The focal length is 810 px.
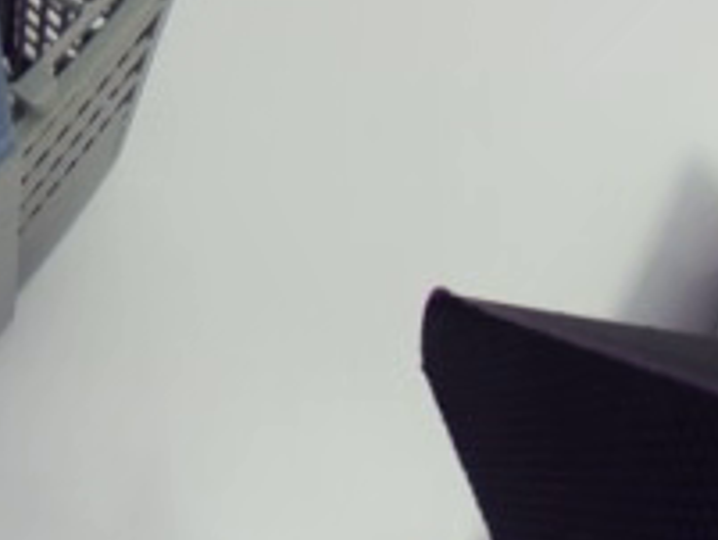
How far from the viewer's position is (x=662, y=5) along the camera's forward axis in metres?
0.363

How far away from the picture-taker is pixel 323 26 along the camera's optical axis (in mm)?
282

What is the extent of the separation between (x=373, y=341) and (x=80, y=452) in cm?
9.4

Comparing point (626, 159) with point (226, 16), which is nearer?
point (226, 16)

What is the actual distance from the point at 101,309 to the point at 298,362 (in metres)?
0.060

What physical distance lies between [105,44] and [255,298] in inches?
5.10

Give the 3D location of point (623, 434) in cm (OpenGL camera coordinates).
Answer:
(2.5, -1.6, -7.2)

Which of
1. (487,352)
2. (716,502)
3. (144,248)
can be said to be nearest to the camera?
(716,502)

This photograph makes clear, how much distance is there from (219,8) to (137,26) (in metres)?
0.146

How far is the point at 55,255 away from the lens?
0.728 feet

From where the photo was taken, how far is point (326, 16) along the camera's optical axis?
285 mm

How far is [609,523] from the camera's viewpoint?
0.074 meters

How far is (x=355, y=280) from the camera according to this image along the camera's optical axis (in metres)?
0.257

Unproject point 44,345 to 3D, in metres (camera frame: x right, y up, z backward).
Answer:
(-0.086, -0.023, -0.214)

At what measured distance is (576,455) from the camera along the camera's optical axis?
79mm

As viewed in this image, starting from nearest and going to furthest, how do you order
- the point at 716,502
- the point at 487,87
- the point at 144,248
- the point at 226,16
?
the point at 716,502 < the point at 144,248 < the point at 226,16 < the point at 487,87

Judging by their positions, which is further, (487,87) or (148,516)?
(487,87)

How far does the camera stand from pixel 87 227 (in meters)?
0.228

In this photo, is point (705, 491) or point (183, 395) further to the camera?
point (183, 395)

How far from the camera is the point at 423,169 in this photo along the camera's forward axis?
0.279 meters

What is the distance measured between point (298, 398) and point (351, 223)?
0.197ft

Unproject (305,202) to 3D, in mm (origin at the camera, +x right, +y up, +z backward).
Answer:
(-17, 22, -258)
